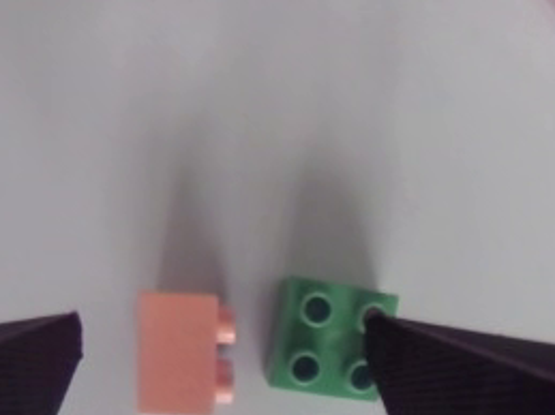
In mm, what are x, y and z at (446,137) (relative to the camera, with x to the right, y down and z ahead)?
(60, -24, 164)

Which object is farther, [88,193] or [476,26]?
[476,26]

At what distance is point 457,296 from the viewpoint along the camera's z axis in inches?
6.08

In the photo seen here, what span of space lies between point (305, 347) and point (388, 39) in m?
0.112

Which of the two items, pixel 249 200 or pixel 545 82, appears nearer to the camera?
pixel 249 200

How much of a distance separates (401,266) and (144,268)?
0.082 metres

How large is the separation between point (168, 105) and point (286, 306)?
0.076 meters

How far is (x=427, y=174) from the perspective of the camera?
0.528 feet

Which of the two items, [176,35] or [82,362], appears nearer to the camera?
[82,362]

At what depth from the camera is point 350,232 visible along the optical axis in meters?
0.154

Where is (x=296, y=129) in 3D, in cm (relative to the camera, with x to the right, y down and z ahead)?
(0.6, -2.6, 15.8)

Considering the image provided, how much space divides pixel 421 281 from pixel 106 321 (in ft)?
0.331

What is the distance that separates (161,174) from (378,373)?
0.294 feet

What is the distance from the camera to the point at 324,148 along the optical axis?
0.519 feet

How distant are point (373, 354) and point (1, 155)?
13.2 cm

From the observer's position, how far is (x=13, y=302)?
138 mm

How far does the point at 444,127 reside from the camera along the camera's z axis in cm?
16.5

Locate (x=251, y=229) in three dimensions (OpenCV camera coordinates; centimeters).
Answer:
(-0.8, 0.7, 15.1)

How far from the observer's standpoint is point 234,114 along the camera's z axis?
15.7 cm

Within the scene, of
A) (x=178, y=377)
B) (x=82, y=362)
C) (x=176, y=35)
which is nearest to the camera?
(x=178, y=377)

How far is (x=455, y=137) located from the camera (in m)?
0.165

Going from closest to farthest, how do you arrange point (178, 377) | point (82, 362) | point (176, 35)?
1. point (178, 377)
2. point (82, 362)
3. point (176, 35)

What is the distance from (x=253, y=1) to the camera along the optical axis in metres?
0.166
